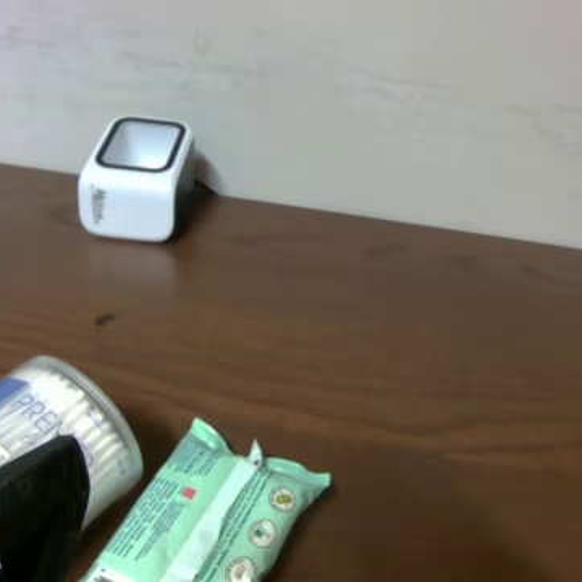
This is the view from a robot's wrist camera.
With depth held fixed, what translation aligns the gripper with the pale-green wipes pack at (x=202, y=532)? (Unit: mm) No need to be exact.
62 mm to the left; 121 mm down
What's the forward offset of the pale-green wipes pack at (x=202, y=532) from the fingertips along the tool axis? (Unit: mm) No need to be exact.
About 92 mm
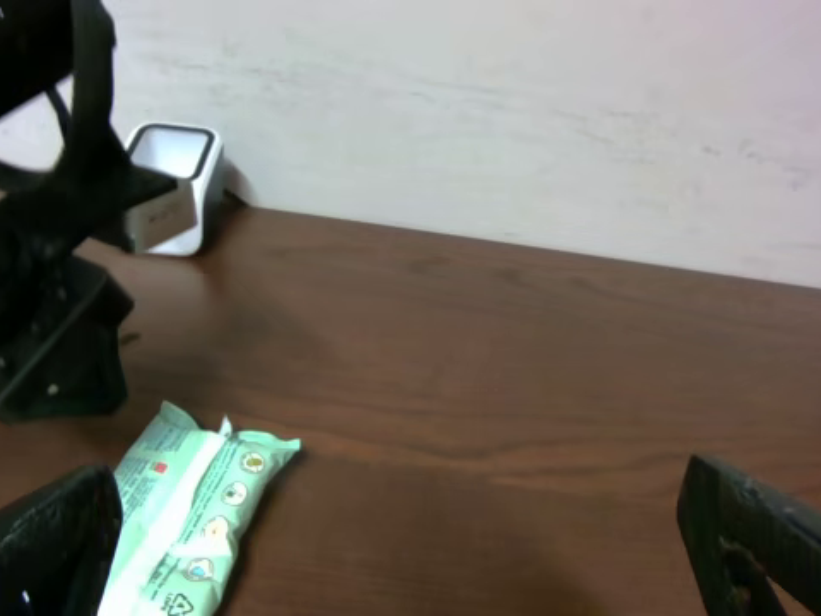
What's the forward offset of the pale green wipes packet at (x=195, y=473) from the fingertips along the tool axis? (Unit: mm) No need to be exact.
About 134 mm
